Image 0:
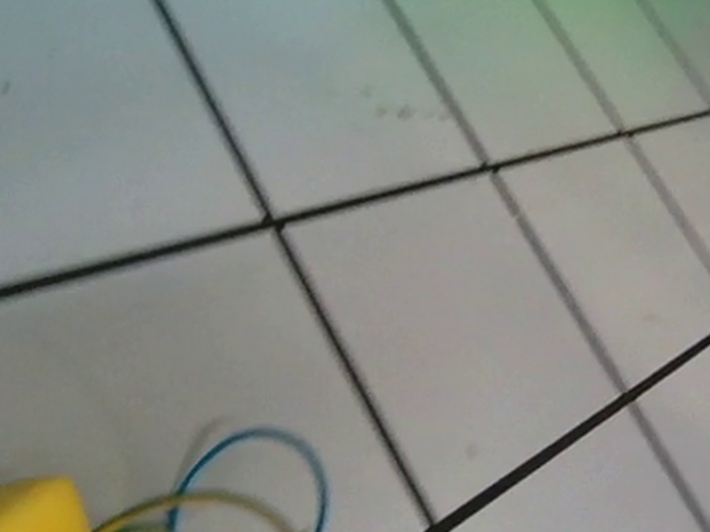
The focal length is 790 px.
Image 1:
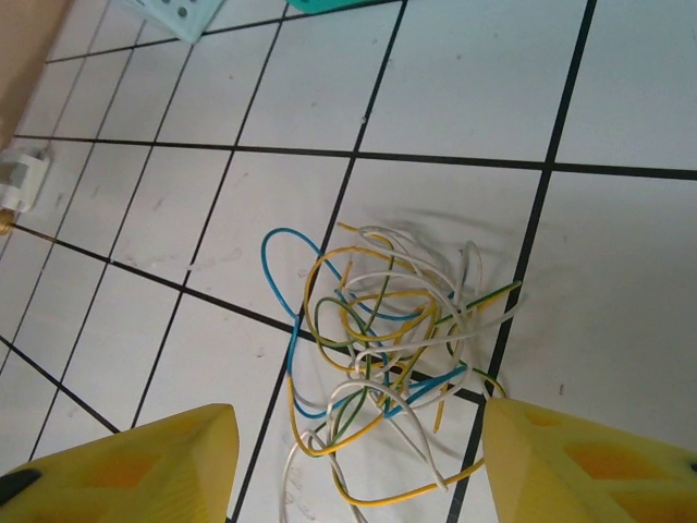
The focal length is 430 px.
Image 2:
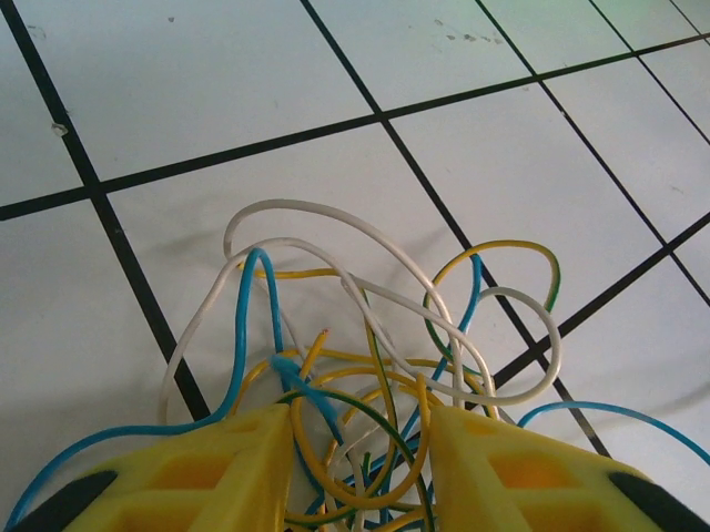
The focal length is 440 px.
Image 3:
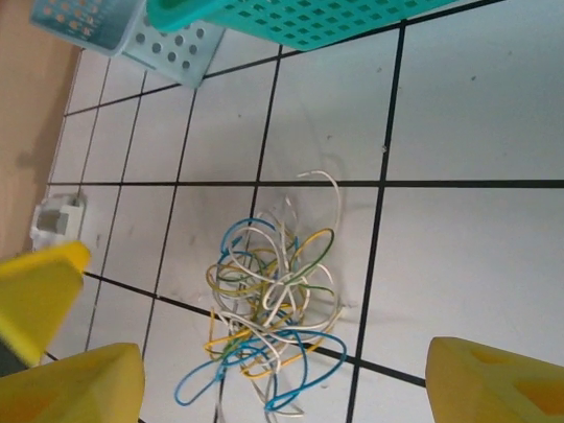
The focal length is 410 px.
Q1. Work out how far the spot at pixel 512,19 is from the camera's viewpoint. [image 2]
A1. It's 227 mm away.

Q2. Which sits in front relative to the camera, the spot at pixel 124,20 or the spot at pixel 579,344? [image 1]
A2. The spot at pixel 579,344 sits closer.

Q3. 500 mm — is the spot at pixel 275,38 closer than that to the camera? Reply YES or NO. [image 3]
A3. YES

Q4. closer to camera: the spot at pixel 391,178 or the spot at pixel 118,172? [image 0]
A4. The nearer one is the spot at pixel 118,172.

